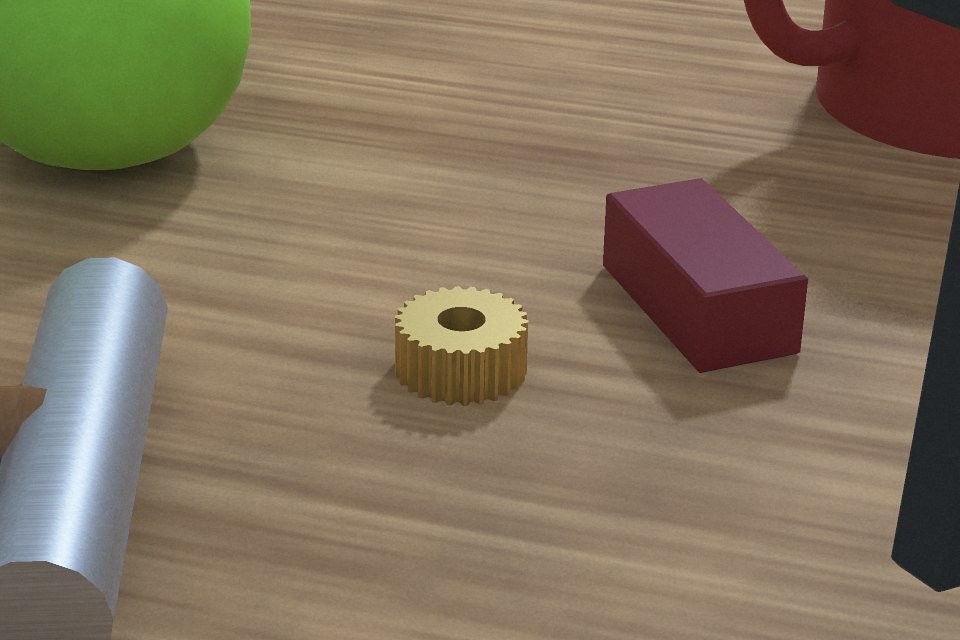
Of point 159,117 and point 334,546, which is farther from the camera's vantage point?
point 159,117

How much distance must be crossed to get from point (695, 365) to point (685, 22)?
209 mm

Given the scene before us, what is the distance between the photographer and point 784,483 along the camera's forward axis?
42.7 centimetres

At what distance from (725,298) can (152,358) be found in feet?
0.413

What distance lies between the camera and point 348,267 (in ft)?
1.656

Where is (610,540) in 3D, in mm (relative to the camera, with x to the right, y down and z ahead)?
(26, 44, 409)

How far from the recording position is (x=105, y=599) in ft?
1.188

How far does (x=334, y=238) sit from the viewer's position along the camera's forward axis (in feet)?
1.698

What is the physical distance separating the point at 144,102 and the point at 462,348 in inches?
4.74

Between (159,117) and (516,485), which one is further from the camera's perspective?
(159,117)

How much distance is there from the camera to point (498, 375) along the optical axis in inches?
17.81

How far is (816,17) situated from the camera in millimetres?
650

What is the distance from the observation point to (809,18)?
2.131 ft

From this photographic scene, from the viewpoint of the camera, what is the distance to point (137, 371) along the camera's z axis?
423 millimetres

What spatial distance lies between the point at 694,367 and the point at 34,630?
0.551 feet

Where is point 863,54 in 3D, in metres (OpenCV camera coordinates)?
(0.105, -0.073, 0.566)

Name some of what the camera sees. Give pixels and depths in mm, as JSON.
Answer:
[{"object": "gear", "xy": [461, 345], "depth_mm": 447}]

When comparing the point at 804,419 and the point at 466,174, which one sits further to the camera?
the point at 466,174
